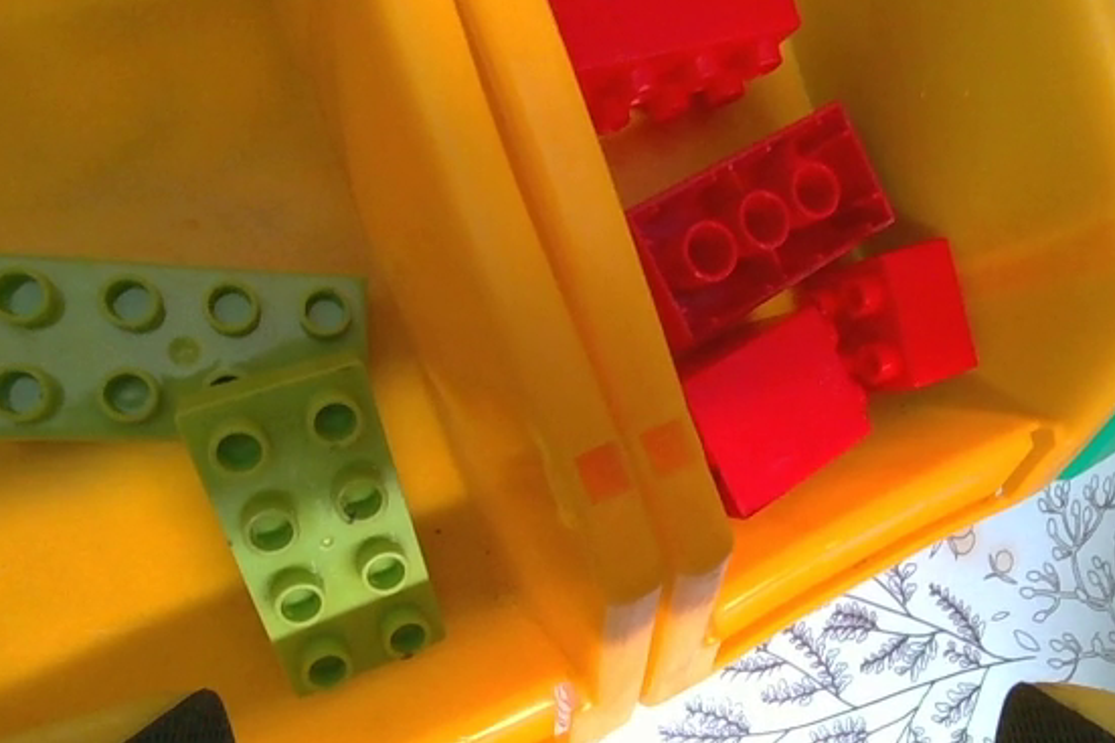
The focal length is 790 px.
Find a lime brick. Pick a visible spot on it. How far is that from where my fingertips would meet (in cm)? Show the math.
Where the fingertips would meet: at (612, 724), depth ≈ 9.4 cm
Lime brick: at (90, 345), depth ≈ 13.5 cm
Ahead = object depth - fingertip depth = 13.5 - 9.4 = 4.1 cm
Right of the fingertips ≈ -9.0 cm
Down from the fingertips ≈ -5.0 cm
Distance = sqrt(ahead^2 + right^2 + down^2) = sqrt(4.1^2 + (-9.0)^2 + (-5.0)^2) = 11.1 cm
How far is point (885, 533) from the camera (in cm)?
17.3
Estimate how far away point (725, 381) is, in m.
0.16
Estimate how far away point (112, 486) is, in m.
0.15
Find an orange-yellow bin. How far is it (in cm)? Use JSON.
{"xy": [984, 71], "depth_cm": 16.1}
